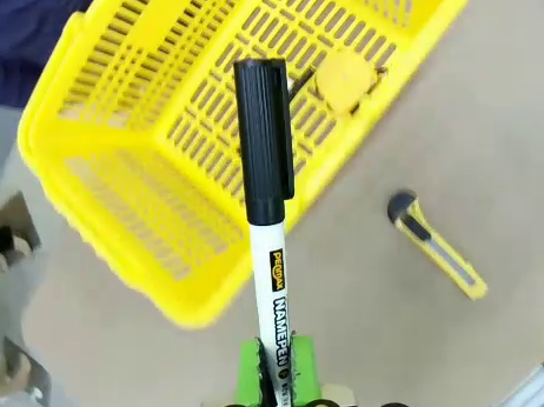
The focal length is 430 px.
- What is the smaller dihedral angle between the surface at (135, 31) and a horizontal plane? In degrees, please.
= 80
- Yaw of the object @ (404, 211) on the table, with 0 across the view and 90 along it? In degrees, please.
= 42
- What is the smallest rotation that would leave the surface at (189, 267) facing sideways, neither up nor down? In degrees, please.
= 9
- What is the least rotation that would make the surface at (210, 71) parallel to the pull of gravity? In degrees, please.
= 86
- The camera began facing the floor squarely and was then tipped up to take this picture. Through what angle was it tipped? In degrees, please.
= 18
